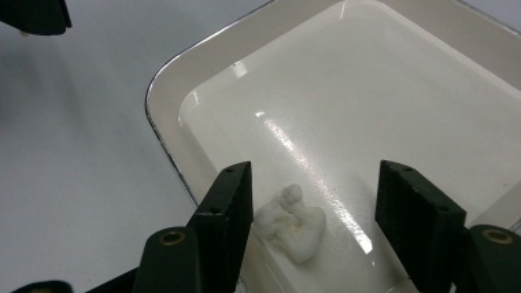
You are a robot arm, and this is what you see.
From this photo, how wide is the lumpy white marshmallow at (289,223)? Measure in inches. 1 in
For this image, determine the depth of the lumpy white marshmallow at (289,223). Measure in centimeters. 11 cm
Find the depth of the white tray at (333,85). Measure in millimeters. 148 mm
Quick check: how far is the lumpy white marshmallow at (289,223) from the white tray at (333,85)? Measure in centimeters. 8 cm
